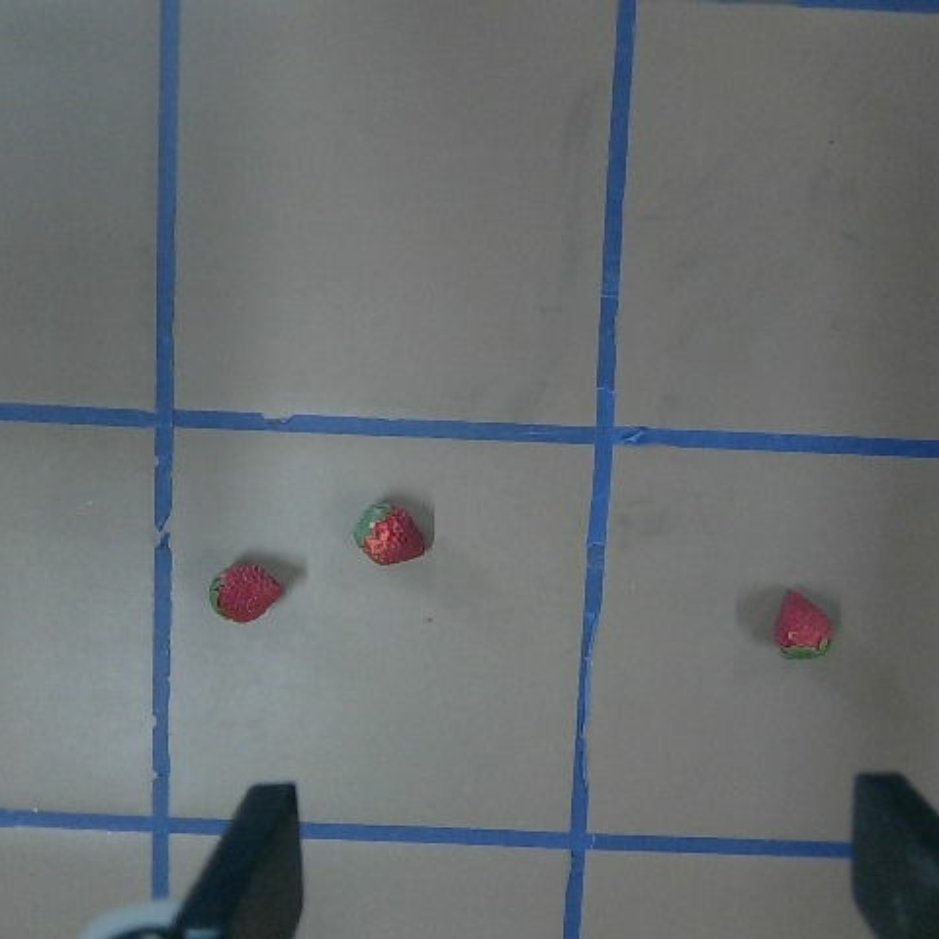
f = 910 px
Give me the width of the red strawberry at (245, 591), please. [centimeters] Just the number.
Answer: 3.4
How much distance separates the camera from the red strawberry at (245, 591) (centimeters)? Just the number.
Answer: 48.4
